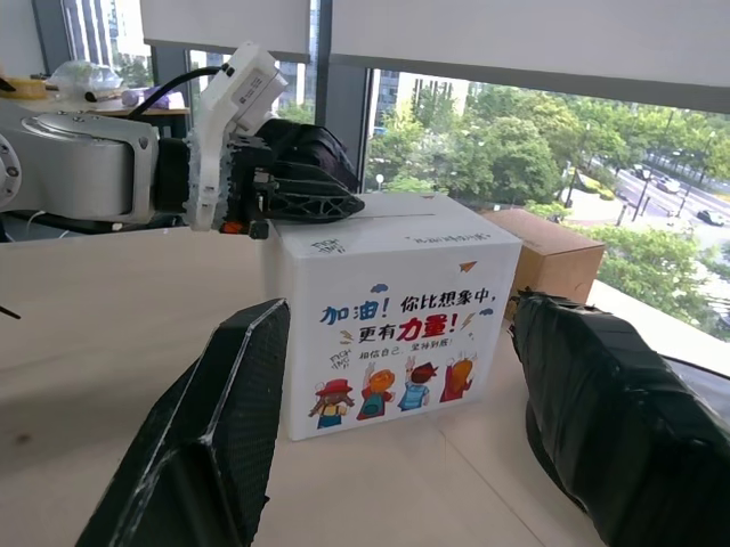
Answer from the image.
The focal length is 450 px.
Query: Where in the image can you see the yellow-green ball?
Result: not in frame
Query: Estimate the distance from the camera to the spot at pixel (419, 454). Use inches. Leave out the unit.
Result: 12.3
